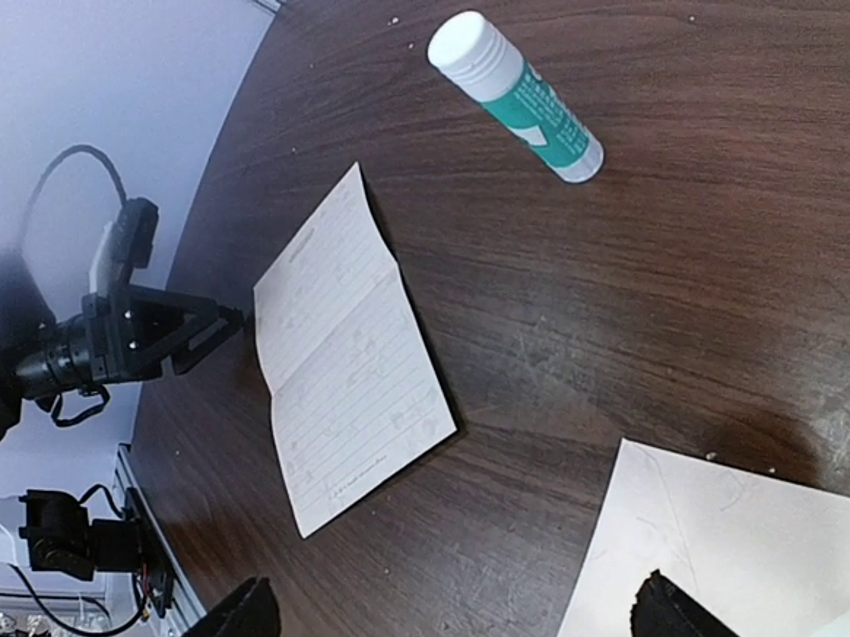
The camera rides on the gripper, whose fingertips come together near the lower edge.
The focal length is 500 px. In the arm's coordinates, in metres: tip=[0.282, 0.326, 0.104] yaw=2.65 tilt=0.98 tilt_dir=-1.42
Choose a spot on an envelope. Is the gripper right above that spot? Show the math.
Envelope: pixel (799, 566)
Where the gripper would land: (627, 558)
Offset right in the image ≈ 0.061 m
Offset up in the image ≈ -0.007 m
Image right, in the arm's axes = (cos(yaw), sin(yaw)) = (cos(2.65), sin(2.65)) = (-0.882, 0.472)
Image up, in the arm's axes = (-sin(yaw), cos(yaw)) = (-0.472, -0.882)
Move = offset right × image right + offset up × image up = 0.061 × (-0.882, 0.472) + (-0.007) × (-0.472, -0.882) = (-0.050, 0.035) m
New position = tip + move = (0.282, 0.326) + (-0.050, 0.035) = (0.232, 0.361) m
Distance to move = √((-0.050)² + 0.035²) = 0.061 m
Lined up (within 0.02 m)? 0.061 ≥ 0.02, so no
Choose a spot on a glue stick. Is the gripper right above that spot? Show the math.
Glue stick: pixel (468, 50)
Where the gripper would land: (627, 558)
Offset right in the image ≈ 0.008 m (as if seen from straight overhead; perspective puts the point's pixel left of the landing spot)
Offset up in the image ≈ 0.152 m
Image right, in the arm's axes = (cos(yaw), sin(yaw)) = (cos(2.65), sin(2.65)) = (-0.882, 0.472)
Image up, in the arm's axes = (-sin(yaw), cos(yaw)) = (-0.472, -0.882)
Move = offset right × image right + offset up × image up = 0.008 × (-0.882, 0.472) + 0.152 × (-0.472, -0.882) = (-0.079, -0.130) m
New position = tip + move = (0.282, 0.326) + (-0.079, -0.130) = (0.203, 0.196) m
Distance to move = √((-0.079)² + (-0.130)²) = 0.152 m
Lined up (within 0.02 m)? 0.152 ≥ 0.02, so no
